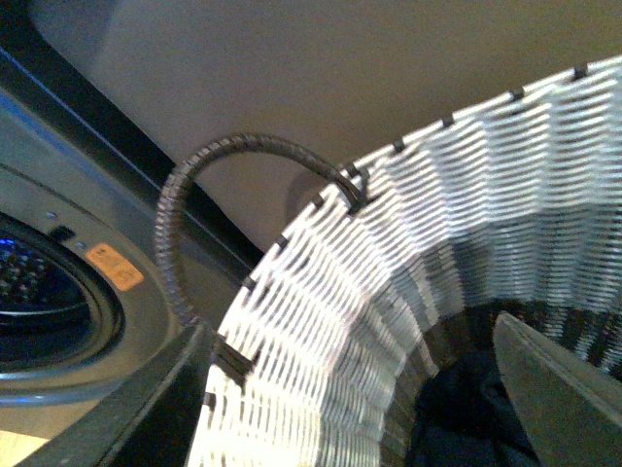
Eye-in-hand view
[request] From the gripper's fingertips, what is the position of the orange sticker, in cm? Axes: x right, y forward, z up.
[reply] (-19.8, 27.3, -0.5)
